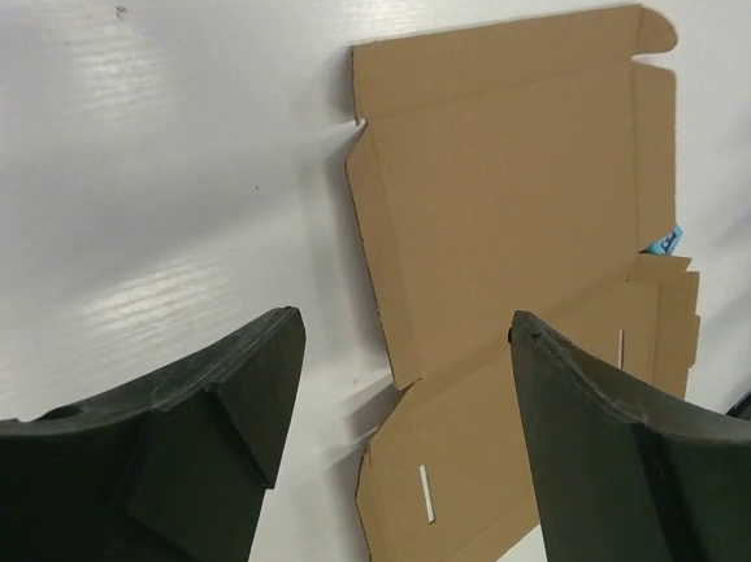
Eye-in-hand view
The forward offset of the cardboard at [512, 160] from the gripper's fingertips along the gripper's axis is 137 mm.
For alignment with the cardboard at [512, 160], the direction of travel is right.
